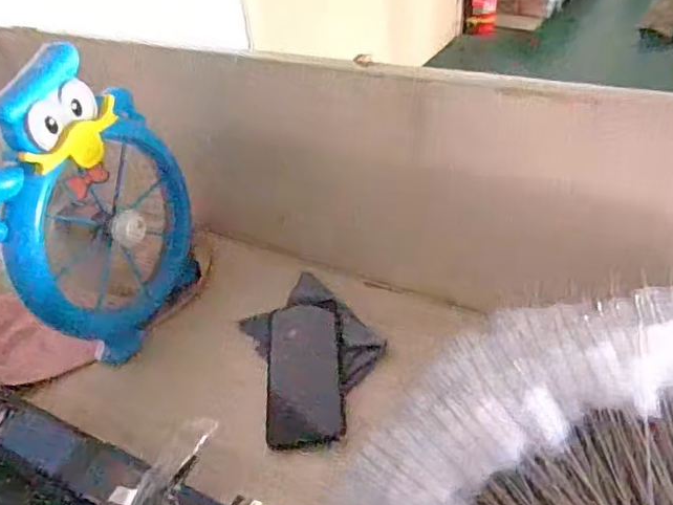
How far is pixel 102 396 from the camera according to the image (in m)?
0.666

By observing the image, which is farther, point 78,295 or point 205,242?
point 205,242

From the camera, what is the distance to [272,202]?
29.13 inches

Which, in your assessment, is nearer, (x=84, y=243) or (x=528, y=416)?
(x=528, y=416)

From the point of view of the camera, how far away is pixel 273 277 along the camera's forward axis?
0.747 m

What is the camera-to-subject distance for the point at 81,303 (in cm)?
63.9

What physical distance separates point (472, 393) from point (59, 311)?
42.7 centimetres

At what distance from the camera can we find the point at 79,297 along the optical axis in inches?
25.01

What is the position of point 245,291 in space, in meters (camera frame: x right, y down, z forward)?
(-0.114, 0.049, 0.742)

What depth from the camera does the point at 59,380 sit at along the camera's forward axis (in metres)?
0.661

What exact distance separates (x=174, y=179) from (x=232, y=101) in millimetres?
116

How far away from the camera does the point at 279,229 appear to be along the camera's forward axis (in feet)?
2.450

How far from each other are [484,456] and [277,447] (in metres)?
0.223

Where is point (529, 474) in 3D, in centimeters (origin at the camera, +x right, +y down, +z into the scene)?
(13.3, 15.3, 41.2)

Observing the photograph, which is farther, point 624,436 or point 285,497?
point 285,497

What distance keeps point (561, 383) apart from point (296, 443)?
10.28 inches

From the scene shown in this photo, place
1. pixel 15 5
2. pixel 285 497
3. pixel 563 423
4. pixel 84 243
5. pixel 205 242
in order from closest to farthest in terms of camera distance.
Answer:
pixel 563 423 → pixel 285 497 → pixel 84 243 → pixel 205 242 → pixel 15 5

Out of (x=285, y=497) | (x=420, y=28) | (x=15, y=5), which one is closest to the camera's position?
(x=285, y=497)

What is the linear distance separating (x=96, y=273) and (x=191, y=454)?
1.089 ft

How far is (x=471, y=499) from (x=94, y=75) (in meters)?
0.577

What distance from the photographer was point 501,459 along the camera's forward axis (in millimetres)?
410

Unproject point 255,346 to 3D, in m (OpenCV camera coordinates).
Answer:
(-0.090, 0.104, 0.659)

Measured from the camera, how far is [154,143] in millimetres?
672
